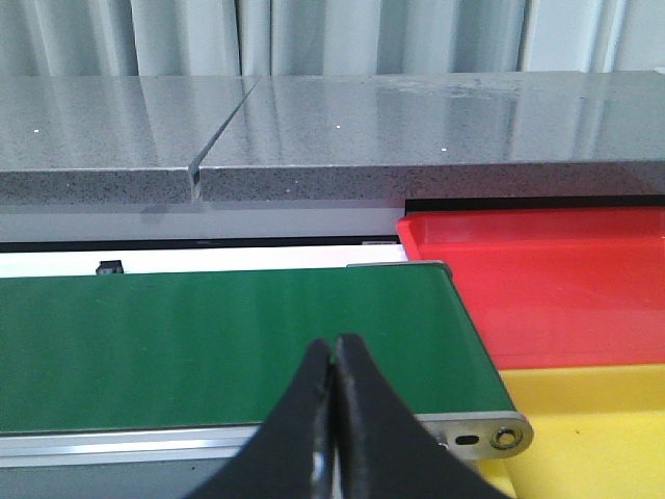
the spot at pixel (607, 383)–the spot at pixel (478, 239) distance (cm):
24.0
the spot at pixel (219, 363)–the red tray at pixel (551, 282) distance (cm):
34.1
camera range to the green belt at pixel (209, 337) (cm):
31.2
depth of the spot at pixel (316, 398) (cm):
8.5
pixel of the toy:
not in this picture
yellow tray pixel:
(592, 430)
